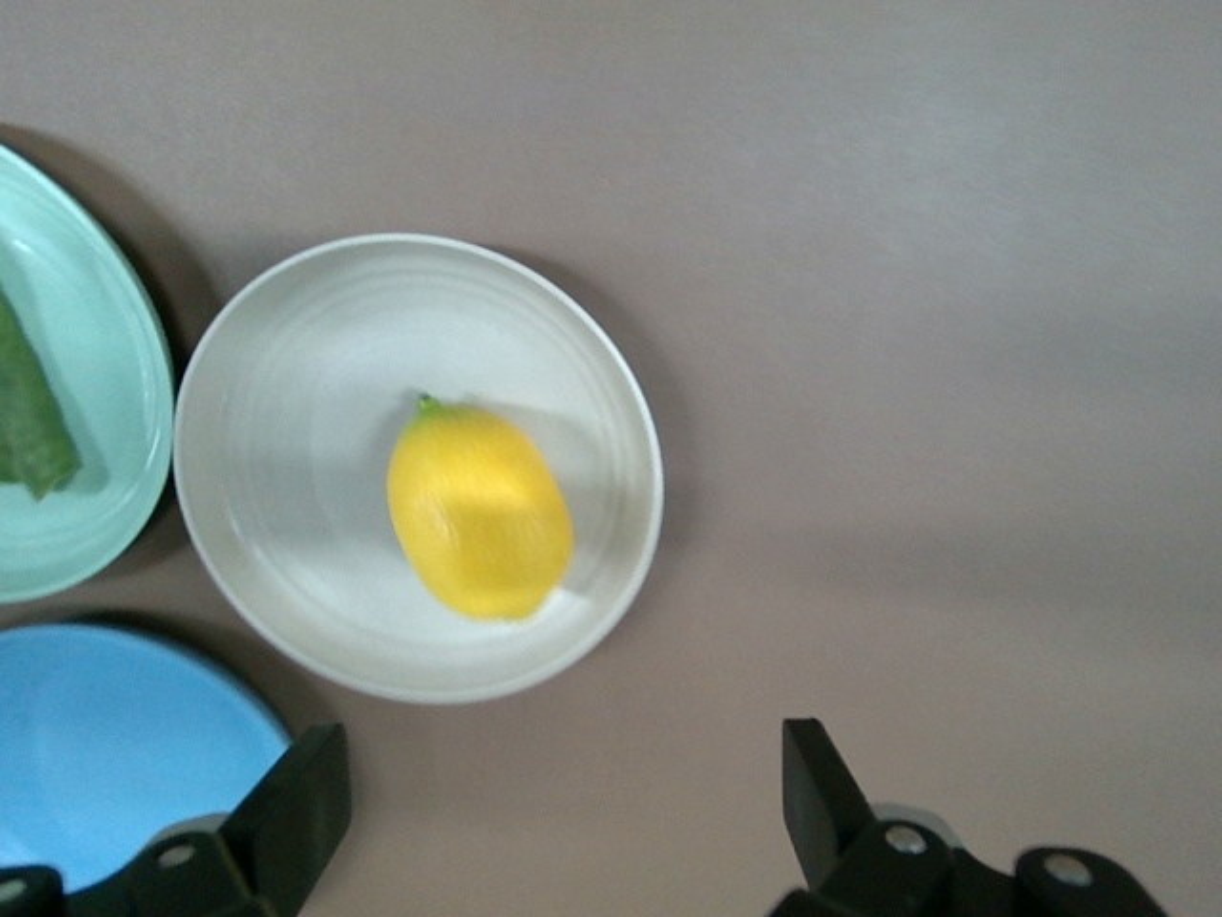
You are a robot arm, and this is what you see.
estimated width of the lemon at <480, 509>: 74 millimetres
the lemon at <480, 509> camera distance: 254 millimetres
